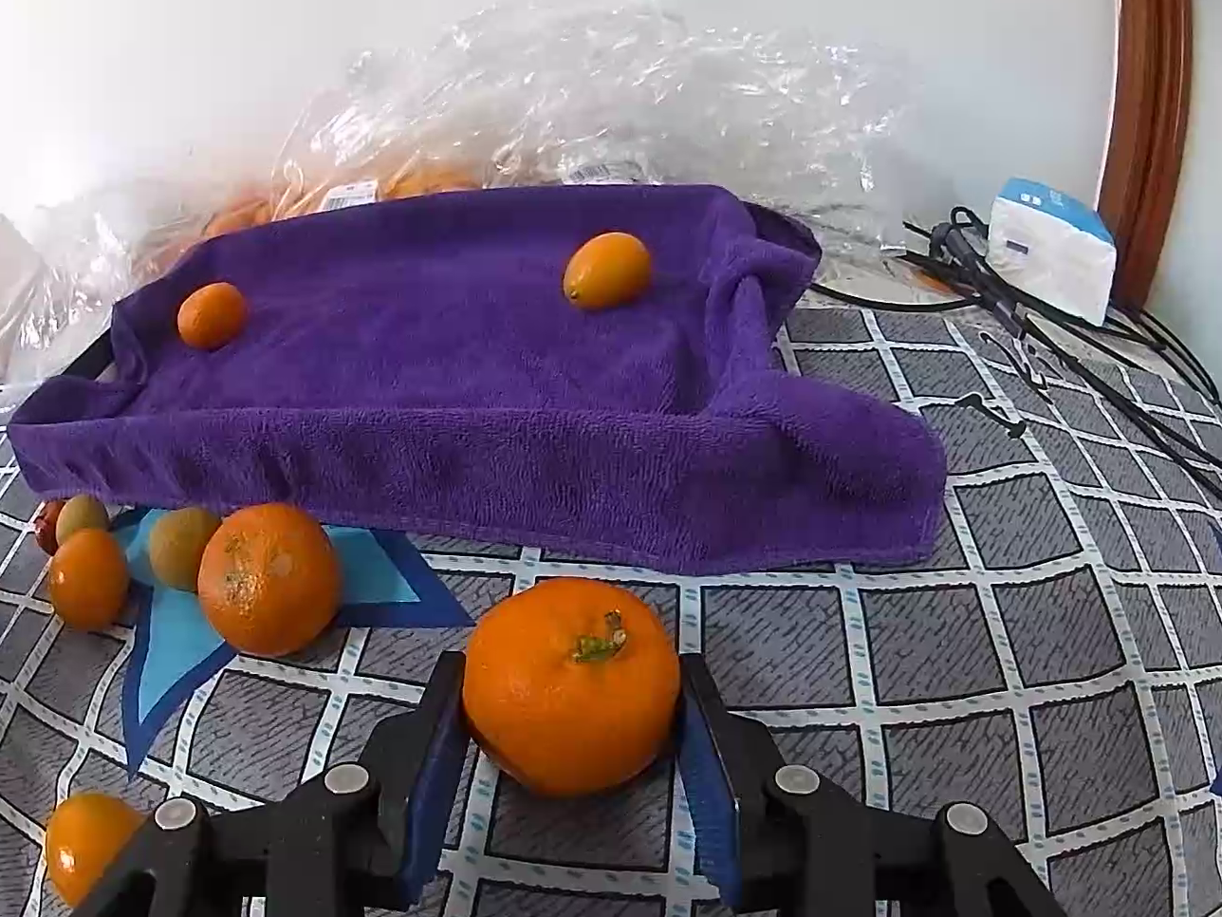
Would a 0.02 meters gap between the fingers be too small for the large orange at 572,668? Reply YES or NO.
YES

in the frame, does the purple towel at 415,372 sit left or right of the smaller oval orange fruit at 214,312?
right

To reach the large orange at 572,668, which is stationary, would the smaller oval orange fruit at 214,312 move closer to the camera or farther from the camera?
closer

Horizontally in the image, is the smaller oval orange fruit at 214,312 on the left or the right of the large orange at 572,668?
left

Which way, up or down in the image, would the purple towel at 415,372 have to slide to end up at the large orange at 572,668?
down

